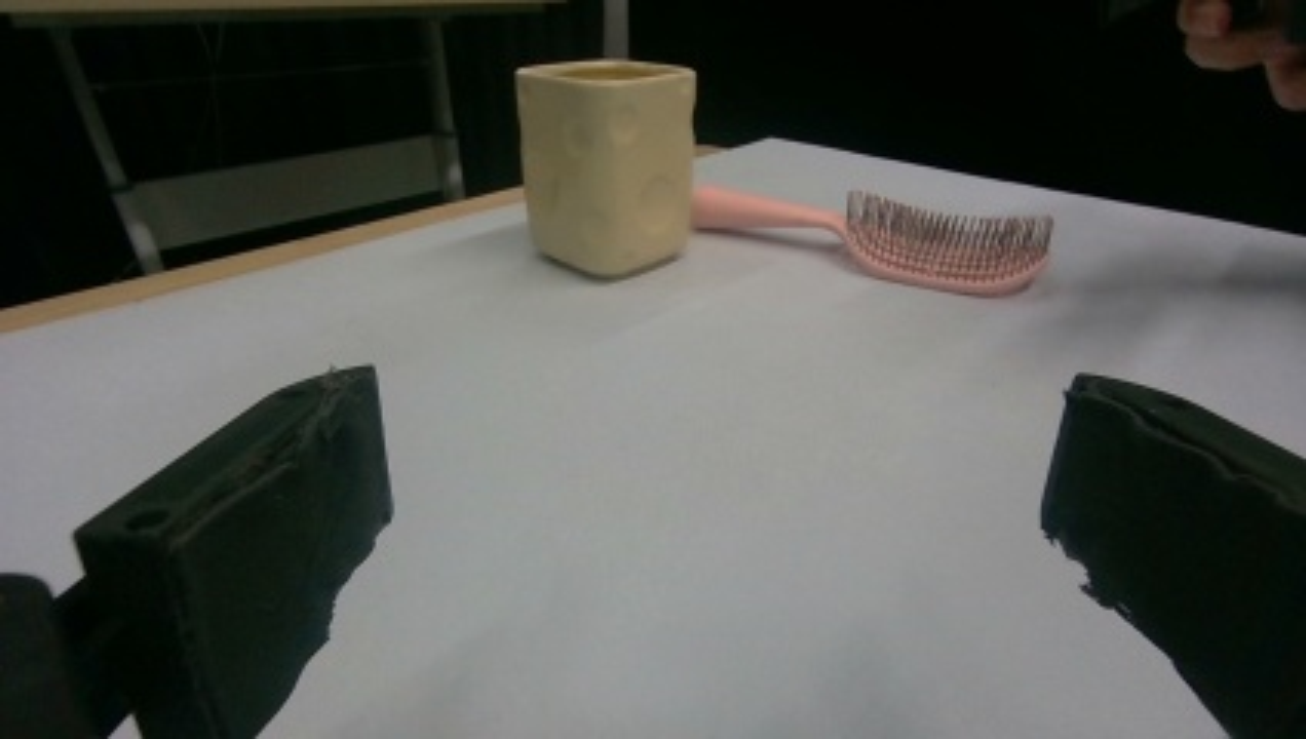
breadth of the cup: 10 centimetres.
depth to the pink handle: 45 centimetres.
the cup z-depth: 34 centimetres.
